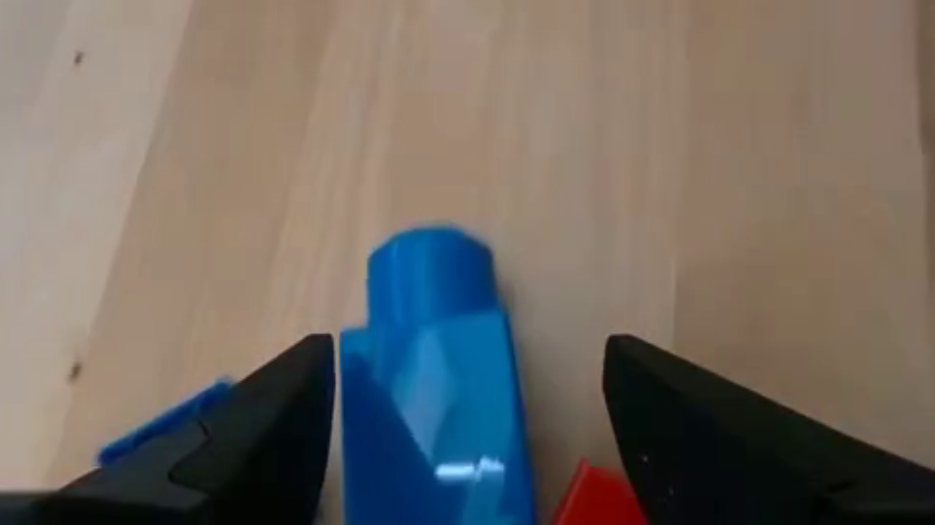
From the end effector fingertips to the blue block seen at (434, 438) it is 1.3 centimeters.
